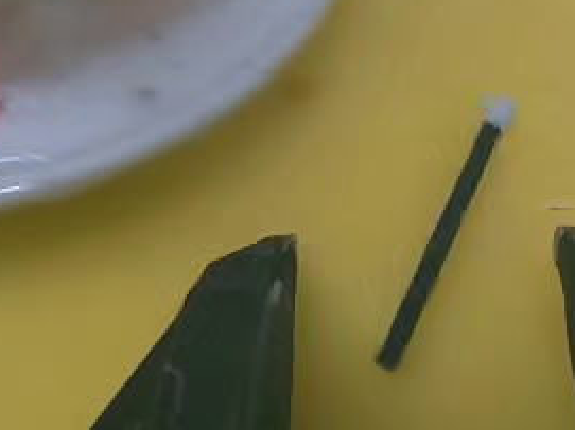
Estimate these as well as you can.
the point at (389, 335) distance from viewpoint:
10.2 cm
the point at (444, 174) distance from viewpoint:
11.9 cm
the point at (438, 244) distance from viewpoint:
11.0 cm
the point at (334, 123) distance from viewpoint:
12.6 cm
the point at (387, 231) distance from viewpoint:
11.3 cm
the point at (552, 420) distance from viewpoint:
9.7 cm
